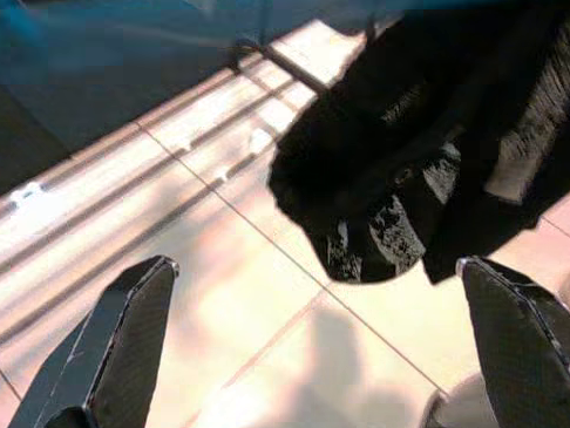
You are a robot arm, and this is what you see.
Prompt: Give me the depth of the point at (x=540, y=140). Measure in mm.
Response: Depth: 342mm.

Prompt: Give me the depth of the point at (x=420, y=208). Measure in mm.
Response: Depth: 387mm.

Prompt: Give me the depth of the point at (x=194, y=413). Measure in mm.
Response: Depth: 780mm.

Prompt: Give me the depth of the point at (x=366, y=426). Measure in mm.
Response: Depth: 800mm.

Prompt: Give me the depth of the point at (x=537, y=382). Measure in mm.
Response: Depth: 79mm.

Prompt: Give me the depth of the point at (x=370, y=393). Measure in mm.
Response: Depth: 831mm.

